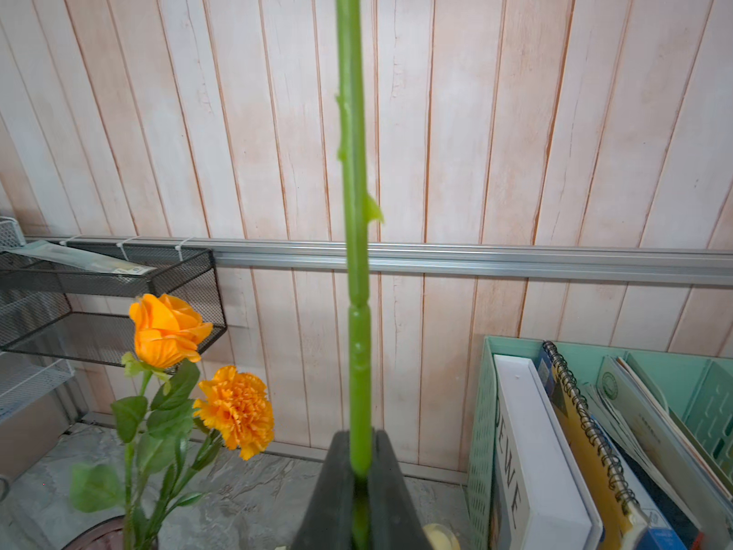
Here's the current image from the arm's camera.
[request] what depth is the spot at [413, 446] at
[reply] 582 millimeters
[request] which of the spot at [147, 363] and the spot at [271, 146] does the camera see from farther away
[reply] the spot at [271, 146]
[request] What distance separates the spot at [80, 148] from the spot at [574, 212]?
[reply] 789 millimeters
[request] I want to know how far the spot at [574, 212] is from the camera.
[reply] 389 millimeters
